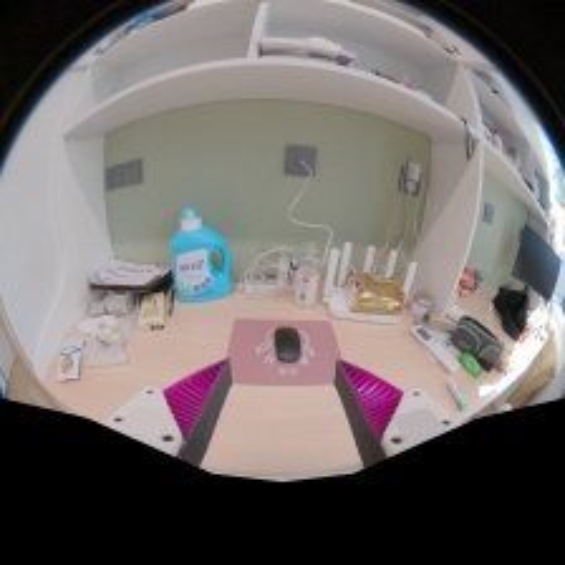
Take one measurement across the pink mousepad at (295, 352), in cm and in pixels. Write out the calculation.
Actual size ≈ 25.3 cm
Edges: (230, 351), (339, 354)
Size in pixels = √((339 − 230)² + (354 − 351)²) = 109 px
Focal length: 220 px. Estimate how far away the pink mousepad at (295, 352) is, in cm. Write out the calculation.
Distance = focal length × actual size ÷ size in pixels = 220 × 25.3 ÷ 109 = 51.1 cm
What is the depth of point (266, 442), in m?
0.30
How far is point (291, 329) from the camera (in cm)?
53.7
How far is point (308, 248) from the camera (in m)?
0.58
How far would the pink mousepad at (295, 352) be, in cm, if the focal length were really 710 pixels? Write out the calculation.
Distance = focal length × actual size ÷ size in pixels = 710 × 25.3 ÷ 109 = 164.8 cm
